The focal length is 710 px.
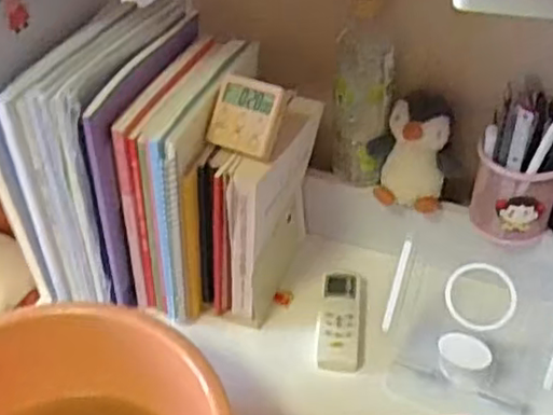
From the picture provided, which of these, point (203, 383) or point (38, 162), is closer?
point (203, 383)

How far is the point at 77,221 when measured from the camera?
0.726 m

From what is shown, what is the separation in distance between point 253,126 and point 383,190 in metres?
0.195

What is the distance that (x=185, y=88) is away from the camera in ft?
2.218

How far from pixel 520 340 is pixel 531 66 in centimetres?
27.4

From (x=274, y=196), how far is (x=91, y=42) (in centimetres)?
23.0

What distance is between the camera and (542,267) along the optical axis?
0.740 m

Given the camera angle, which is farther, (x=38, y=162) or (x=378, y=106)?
(x=378, y=106)

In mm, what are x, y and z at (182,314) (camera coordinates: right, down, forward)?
(-104, 119, 791)

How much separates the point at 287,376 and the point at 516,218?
0.284 m

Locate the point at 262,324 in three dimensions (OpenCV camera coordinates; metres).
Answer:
(-0.015, 0.129, 0.783)

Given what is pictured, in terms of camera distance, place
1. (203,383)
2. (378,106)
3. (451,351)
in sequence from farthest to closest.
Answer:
(378,106), (451,351), (203,383)

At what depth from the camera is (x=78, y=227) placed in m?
0.730

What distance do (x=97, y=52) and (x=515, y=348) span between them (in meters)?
0.503

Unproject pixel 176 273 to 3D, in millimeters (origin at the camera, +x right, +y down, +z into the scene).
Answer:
(-105, 69, 748)

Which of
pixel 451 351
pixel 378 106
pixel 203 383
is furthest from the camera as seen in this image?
pixel 378 106

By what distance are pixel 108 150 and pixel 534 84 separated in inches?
16.61

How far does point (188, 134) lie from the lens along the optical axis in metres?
0.641

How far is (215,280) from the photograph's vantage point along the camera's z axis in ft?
2.543

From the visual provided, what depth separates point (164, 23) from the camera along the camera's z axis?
0.726 m

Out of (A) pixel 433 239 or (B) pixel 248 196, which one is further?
(A) pixel 433 239

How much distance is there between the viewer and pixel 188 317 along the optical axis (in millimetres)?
793

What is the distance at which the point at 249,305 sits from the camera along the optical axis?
0.775 metres
